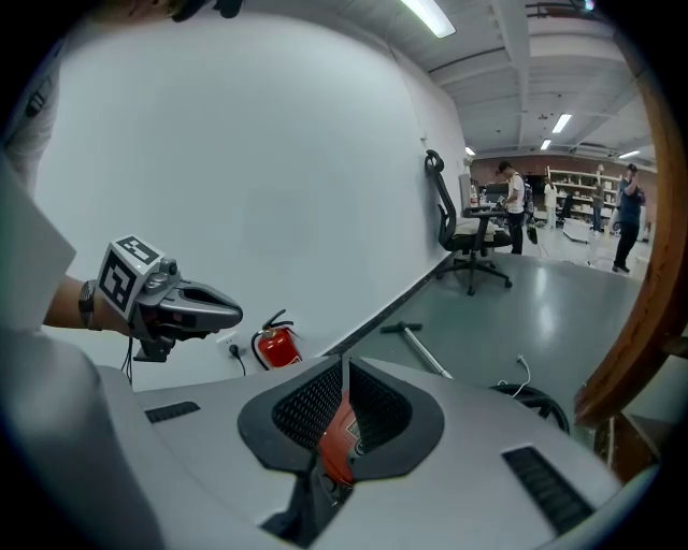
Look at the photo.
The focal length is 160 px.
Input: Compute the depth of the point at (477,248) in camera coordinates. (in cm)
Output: 99.3
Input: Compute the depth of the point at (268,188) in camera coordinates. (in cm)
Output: 53.2
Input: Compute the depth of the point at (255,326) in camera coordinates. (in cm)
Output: 59.3
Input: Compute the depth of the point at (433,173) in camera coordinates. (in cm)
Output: 108.8
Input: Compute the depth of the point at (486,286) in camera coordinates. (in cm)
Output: 115.5
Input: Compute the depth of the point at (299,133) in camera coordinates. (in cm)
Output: 54.3
